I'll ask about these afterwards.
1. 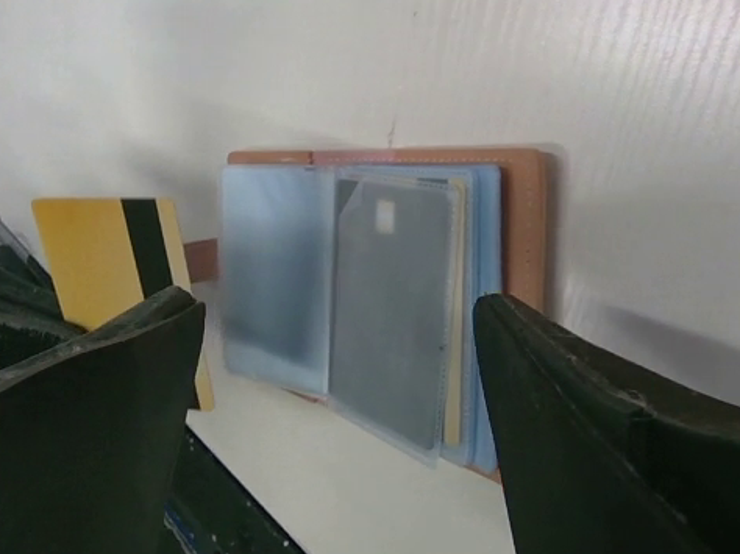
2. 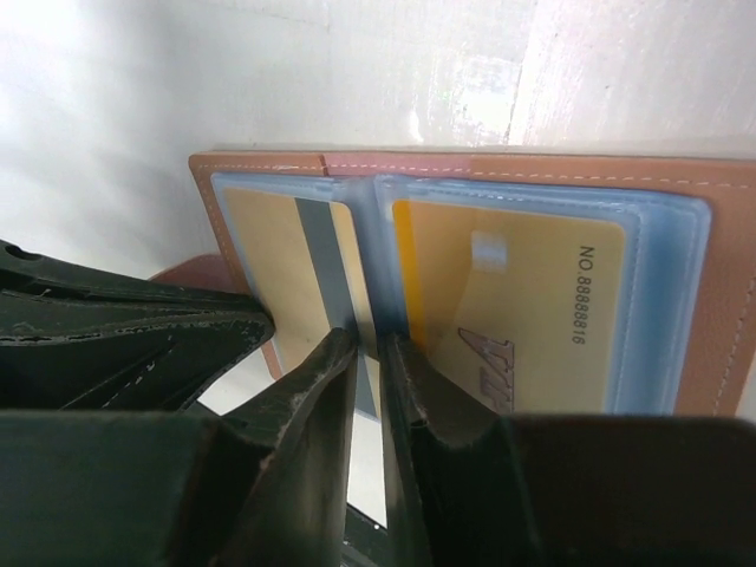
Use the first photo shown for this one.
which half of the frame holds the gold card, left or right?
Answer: left
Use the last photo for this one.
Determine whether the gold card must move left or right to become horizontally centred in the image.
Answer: left
